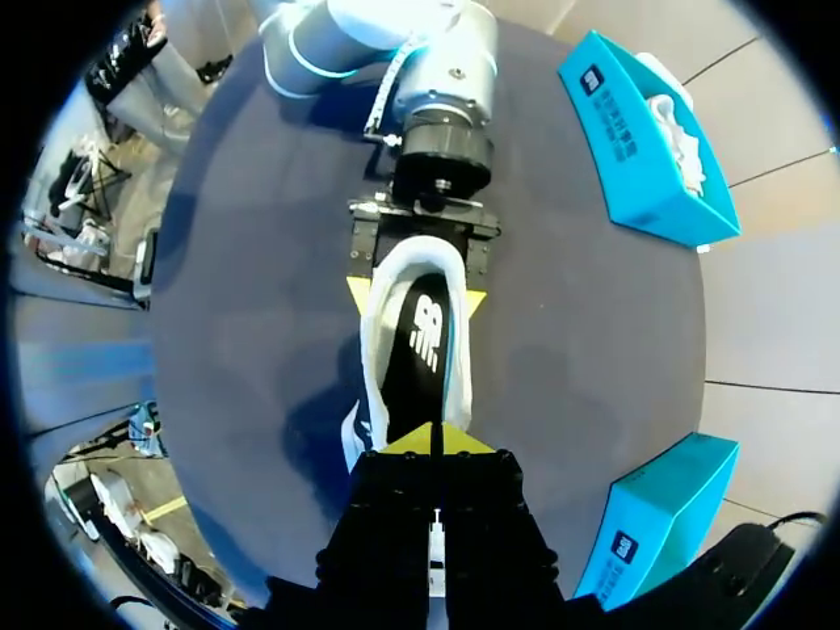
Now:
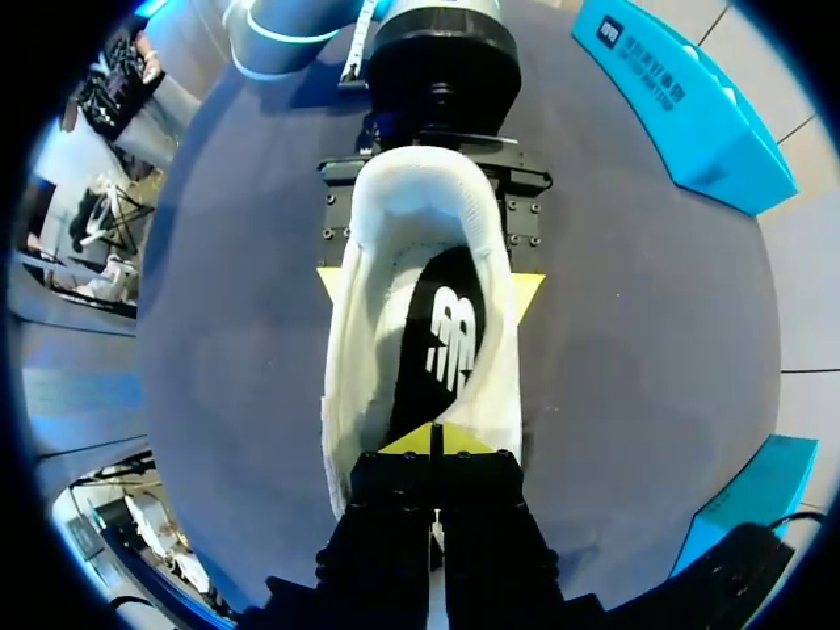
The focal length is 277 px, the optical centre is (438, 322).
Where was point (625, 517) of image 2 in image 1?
[549, 472]
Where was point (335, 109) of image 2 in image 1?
[348, 134]
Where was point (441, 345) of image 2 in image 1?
[419, 330]
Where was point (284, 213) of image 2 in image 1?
[306, 223]
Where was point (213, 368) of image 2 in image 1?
[238, 341]
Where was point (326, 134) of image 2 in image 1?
[341, 158]
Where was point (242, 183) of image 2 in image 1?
[265, 187]
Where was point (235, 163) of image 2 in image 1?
[257, 166]
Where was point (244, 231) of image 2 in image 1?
[270, 232]
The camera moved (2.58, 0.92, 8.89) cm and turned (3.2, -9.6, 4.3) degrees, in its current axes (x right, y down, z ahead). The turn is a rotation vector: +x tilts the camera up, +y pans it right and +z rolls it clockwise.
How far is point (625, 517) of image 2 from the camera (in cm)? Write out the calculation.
Same point in image 1: (549, 472)
Lens distortion: too large to triangulate
Depth: about 16.5 cm
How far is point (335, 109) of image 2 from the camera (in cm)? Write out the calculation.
Same point in image 1: (348, 134)
Lens distortion: too large to triangulate
Depth: about 20.0 cm
